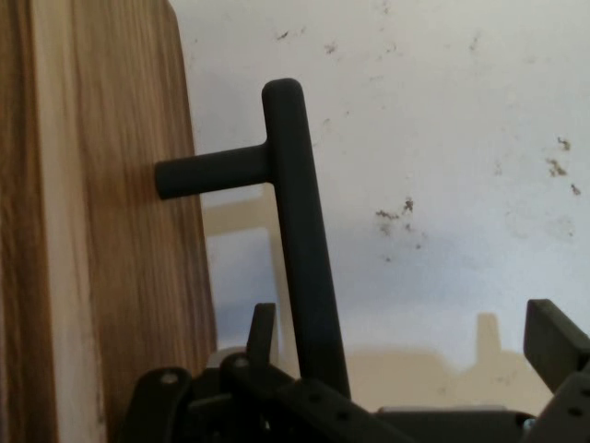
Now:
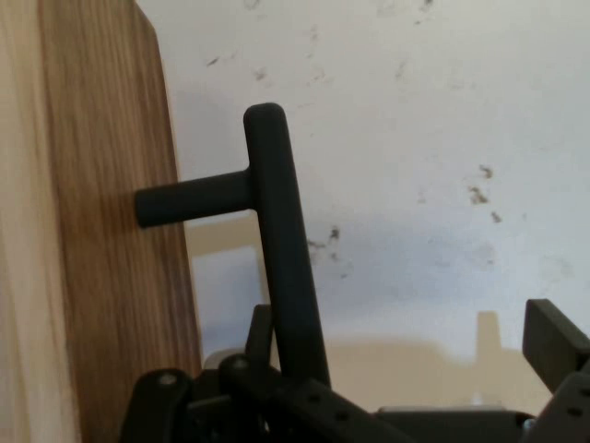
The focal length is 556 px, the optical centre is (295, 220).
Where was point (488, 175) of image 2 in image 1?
[565, 149]
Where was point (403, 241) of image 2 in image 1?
[477, 214]
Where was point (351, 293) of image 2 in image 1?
[424, 265]
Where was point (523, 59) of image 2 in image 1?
out of view
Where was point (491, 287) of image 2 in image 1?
[569, 260]
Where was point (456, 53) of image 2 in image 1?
[531, 26]
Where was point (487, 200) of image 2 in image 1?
[564, 173]
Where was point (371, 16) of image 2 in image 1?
out of view
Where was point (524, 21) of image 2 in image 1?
out of view
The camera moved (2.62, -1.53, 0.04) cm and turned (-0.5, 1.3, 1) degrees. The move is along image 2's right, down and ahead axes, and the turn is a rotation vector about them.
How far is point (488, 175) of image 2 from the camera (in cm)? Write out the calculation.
Match in image 1: (565, 149)
Lens distortion: small
Without the rotation = (565, 149) rotated by (0.5, -1.3, -1) degrees = (549, 140)
Shift in x = 549 - 488 = 61 px
Pixels from centre = 549 - 295 = 254 px
Depth = (focal length * move right - pixels from centre * move ahead) / shift = (556 * 2.62 - 254 * 0.04) / 61 = (1456.72 - 10.16) / 61 = 1446.56 / 61 = 23.7 cm
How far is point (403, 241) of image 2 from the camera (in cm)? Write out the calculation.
Match in image 1: (477, 214)
Lens distortion: small
Without the rotation = (477, 214) rotated by (0.5, -1.3, -1) degrees = (463, 206)
Shift in x = 463 - 403 = 60 px
Pixels from centre = 463 - 295 = 168 px
Depth = (focal length * move right - pixels from centre * move ahead) / shift = (556 * 2.62 - 168 * 0.04) / 60 = (1456.72 - 6.72) / 60 = 1450 / 60 = 24.2 cm
